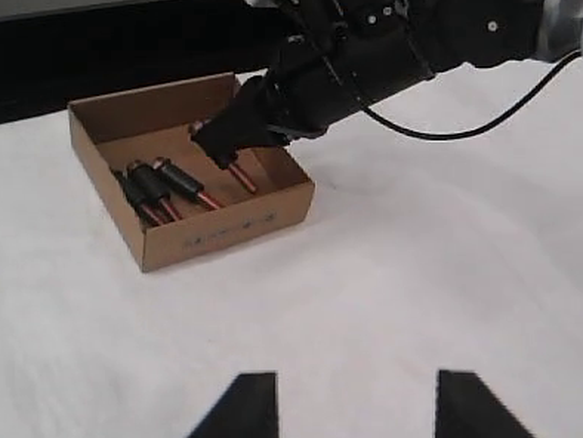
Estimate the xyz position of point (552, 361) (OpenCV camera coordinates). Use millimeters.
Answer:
(223, 122, 609)

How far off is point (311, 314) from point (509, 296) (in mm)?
189

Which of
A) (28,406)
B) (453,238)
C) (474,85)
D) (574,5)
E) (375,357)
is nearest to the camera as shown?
(574,5)

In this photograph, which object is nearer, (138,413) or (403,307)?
(138,413)

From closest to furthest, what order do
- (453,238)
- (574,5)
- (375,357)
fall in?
(574,5), (375,357), (453,238)

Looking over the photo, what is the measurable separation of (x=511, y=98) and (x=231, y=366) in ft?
1.599

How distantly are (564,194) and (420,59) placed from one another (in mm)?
349

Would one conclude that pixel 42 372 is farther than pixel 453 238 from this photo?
No

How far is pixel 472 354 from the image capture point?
1.965 feet

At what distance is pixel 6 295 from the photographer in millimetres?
552

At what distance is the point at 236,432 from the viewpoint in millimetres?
94

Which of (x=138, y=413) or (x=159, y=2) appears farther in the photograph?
(x=159, y=2)

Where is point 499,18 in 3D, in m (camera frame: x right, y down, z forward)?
(0.127, -0.123, 0.442)

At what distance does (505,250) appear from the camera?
682mm

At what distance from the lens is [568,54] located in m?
0.452

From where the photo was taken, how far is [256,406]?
101 mm

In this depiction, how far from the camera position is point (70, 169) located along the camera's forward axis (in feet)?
2.096

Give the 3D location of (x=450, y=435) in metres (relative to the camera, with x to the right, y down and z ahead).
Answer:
(0.023, 0.031, 0.102)

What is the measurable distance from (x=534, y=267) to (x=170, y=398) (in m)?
0.359

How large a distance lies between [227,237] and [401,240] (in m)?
0.164

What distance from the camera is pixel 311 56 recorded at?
504mm

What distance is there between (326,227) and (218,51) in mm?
262

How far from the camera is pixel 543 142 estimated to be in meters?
0.799
